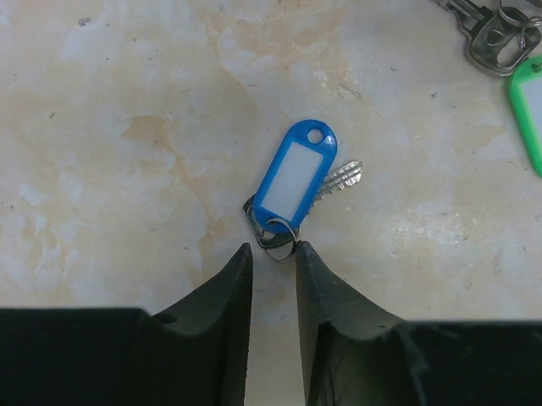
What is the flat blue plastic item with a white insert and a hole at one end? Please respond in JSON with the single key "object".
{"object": "key tag"}
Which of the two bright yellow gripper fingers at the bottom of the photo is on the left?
Neither; the gripper fingers are black.
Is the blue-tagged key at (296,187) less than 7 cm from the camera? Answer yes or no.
No
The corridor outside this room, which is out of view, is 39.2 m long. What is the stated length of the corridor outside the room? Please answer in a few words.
39.2 m
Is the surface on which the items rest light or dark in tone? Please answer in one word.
Light
